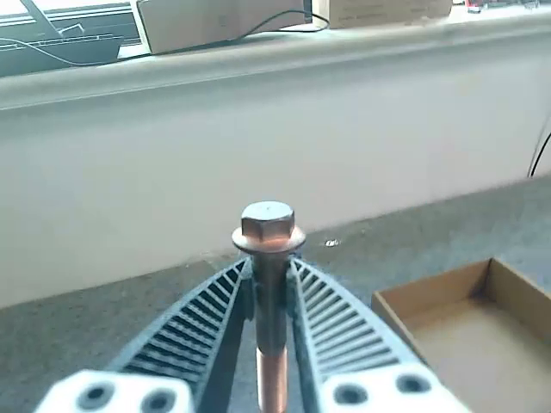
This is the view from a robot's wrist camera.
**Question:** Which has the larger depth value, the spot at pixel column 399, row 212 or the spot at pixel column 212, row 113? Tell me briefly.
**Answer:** The spot at pixel column 399, row 212, I'd say.

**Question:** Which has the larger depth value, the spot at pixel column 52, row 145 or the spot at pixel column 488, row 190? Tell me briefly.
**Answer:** The spot at pixel column 488, row 190, I'd say.

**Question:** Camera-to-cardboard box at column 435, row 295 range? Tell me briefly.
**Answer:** 42.0 cm or so.

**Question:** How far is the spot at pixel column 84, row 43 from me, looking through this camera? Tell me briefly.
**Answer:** Its depth is about 41.6 cm.

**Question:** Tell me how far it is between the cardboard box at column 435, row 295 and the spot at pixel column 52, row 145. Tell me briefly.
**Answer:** Around 45.1 cm.

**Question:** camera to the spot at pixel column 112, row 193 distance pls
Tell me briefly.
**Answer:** 47.4 cm from the camera.

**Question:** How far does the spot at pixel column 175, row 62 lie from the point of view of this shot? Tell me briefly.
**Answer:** Roughly 41.6 cm from the viewpoint.

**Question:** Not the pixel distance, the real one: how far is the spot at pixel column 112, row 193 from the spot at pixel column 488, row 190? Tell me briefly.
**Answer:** They're about 59.5 cm apart.

